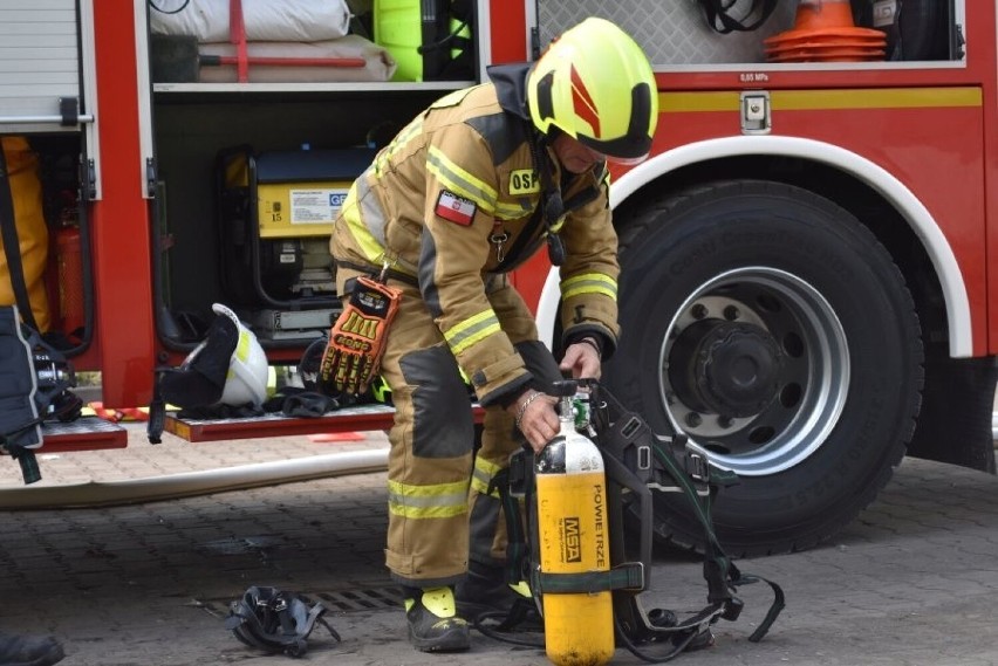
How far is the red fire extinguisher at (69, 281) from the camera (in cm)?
1047.7
